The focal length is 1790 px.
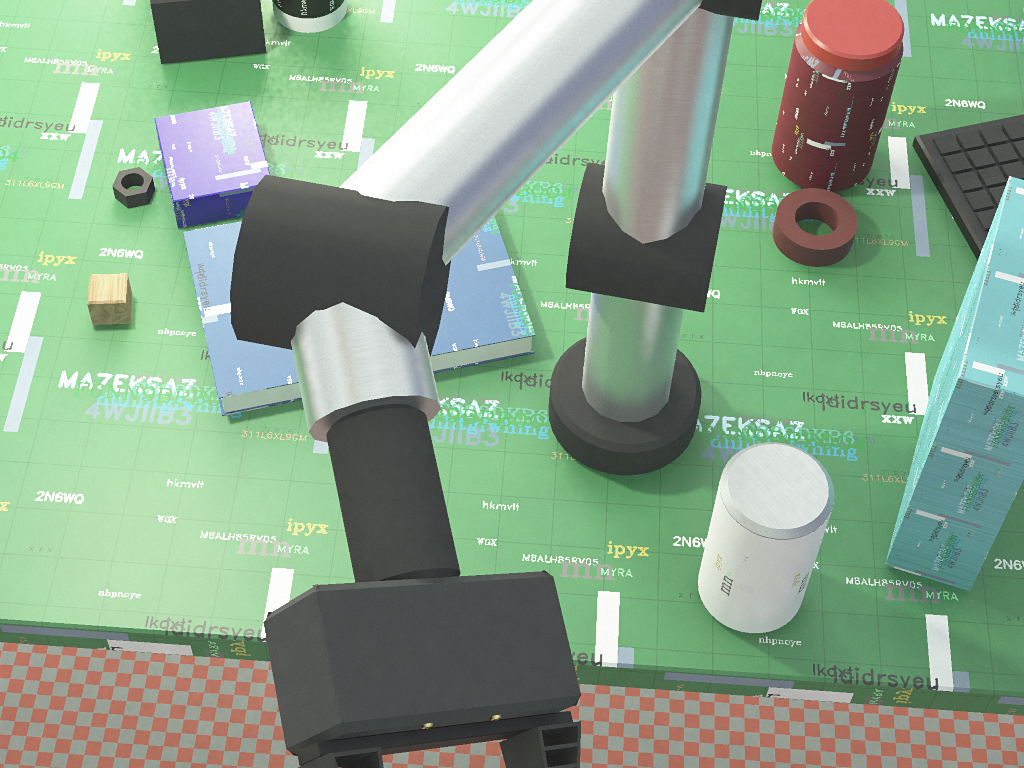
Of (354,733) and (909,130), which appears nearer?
(354,733)

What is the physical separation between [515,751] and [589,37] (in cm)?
32.6

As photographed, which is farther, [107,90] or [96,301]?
[107,90]

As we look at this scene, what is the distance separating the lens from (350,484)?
753mm

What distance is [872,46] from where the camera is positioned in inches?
48.05

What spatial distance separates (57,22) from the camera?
1410mm

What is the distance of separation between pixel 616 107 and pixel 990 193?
44.9 cm

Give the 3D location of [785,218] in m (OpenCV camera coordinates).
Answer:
(0.196, -0.119, 1.287)

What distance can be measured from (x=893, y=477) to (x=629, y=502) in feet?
0.58

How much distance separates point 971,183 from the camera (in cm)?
131.4

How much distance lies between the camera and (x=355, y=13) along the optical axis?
142.6cm

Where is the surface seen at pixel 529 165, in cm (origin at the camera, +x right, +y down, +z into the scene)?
(0.8, -10.0, 82.3)

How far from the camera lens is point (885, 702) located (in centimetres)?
111.2

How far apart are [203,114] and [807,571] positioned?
0.57m

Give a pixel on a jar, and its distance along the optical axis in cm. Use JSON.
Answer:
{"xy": [837, 92], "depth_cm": 123.9}

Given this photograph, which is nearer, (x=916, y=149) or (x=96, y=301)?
(x=96, y=301)

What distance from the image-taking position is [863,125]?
4.158 feet

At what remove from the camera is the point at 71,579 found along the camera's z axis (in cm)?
112.0
